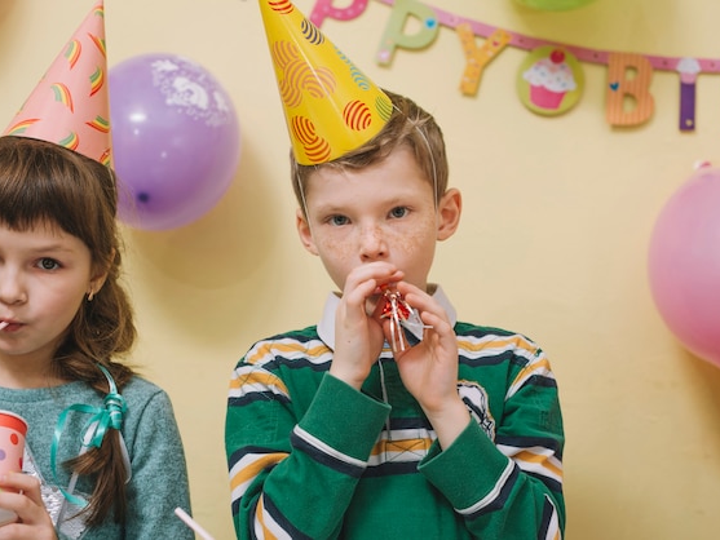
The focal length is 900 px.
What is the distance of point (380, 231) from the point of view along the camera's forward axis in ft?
3.51

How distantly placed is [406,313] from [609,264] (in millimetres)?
857

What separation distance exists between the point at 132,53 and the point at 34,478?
1.09 meters

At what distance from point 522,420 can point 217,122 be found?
809 mm

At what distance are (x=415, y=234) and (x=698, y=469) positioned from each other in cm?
99

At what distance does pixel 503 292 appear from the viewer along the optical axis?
70.0 inches

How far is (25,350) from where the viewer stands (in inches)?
45.7

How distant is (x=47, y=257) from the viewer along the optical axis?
45.0 inches

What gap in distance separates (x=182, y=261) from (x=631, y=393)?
924 mm

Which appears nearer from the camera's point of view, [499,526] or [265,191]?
[499,526]

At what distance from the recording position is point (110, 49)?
182 cm

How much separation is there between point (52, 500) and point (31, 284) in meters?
0.27

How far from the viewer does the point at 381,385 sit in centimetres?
112

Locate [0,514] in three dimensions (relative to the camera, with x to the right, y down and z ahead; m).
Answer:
(-0.36, 0.24, 0.90)

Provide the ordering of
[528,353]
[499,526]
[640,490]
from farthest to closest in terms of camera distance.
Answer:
[640,490]
[528,353]
[499,526]

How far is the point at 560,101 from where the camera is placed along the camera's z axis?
5.90 feet

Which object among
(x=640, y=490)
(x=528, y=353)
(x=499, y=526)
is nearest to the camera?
(x=499, y=526)

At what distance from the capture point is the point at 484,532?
3.30ft

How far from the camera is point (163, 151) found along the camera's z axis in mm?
1547

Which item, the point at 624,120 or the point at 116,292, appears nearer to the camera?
the point at 116,292

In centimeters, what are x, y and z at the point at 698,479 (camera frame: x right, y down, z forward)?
(66, 41, 175)

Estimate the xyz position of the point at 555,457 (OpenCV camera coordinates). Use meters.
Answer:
(0.24, 0.23, 1.11)

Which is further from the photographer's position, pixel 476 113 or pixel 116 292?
pixel 476 113
